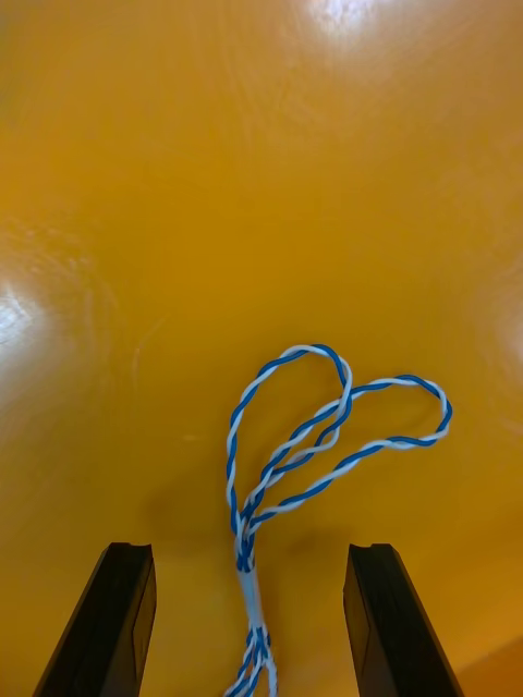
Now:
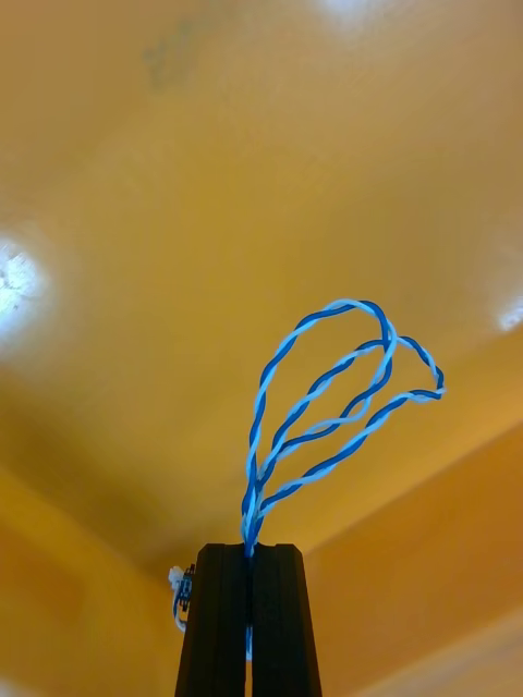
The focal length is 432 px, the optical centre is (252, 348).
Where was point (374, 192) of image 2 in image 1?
[360, 278]
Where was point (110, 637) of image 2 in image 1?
out of view
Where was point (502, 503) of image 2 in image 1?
out of view
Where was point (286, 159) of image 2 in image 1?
[209, 231]
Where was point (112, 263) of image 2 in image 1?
out of view
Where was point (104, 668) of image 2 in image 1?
out of view
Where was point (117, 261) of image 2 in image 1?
out of view
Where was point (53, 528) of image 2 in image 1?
out of view
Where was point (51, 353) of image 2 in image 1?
out of view
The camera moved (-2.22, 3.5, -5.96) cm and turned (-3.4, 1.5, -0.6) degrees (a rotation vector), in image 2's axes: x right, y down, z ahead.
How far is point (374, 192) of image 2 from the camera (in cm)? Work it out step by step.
In image 1: (360, 278)
Lens distortion: small
With the camera's turn undone = (360, 278) rotated by (3.4, -1.5, 0.6) degrees = (350, 253)
Disparity in y = 253 - 192 = 61 px
Pixels from centre = 253 - 348 = -95 px
Depth = (focal length · move down - pixels from centre · move ahead) / disparity = (432 · 3.5 - (-95) · (-5.96)) / 61 = (1512 - 566.2) / 61 = 945.8 / 61 = 15.5 cm
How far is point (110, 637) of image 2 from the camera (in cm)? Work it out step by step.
In image 1: out of view, so can't triangulate
Estimated depth ≈ 18.1 cm
